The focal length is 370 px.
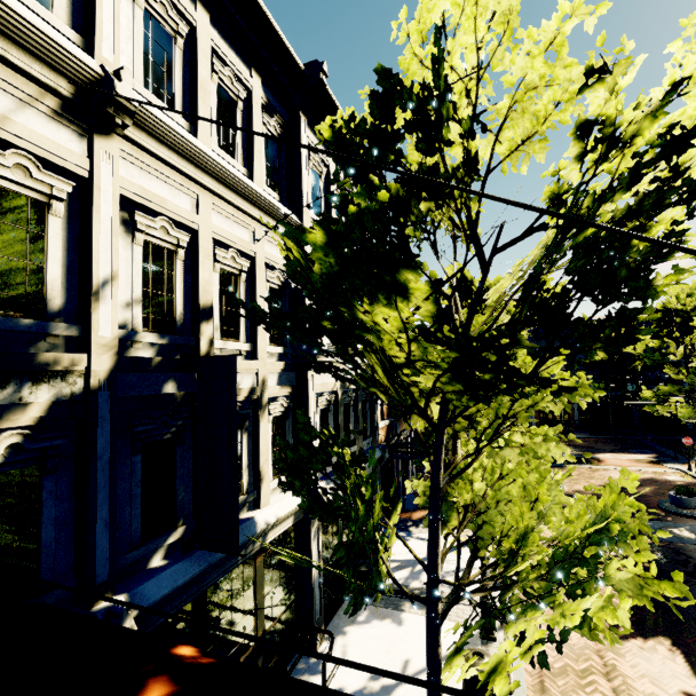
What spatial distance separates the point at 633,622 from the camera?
30.1 ft

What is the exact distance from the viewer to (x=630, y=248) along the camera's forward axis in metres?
4.83

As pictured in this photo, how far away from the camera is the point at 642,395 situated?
2204 cm

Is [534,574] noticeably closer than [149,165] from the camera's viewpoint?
Yes

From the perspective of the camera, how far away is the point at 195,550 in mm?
5752

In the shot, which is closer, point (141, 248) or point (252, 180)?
point (141, 248)

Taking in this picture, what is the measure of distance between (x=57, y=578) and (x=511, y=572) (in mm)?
5076

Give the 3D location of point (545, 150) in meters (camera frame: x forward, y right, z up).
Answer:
(4.57, 2.48, 2.48)

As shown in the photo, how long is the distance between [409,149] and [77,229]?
4782 millimetres

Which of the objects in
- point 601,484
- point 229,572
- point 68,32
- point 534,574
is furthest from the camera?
point 601,484

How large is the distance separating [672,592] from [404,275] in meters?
3.92

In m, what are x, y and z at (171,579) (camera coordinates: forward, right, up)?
(5.16, -2.48, -3.25)

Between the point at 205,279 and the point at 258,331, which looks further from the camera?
the point at 258,331

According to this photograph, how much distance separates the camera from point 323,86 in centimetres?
962

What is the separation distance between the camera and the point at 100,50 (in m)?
4.90

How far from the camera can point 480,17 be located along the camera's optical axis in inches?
175

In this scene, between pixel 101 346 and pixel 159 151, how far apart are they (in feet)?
10.2

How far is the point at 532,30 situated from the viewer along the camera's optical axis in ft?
13.7

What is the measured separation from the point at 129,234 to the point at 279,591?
774cm

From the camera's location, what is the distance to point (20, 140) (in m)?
4.02

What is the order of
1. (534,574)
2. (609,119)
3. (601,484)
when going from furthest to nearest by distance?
(601,484)
(609,119)
(534,574)

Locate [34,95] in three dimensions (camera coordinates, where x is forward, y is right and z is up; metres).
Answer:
(4.15, -3.50, 2.82)

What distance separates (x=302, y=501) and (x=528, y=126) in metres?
6.71
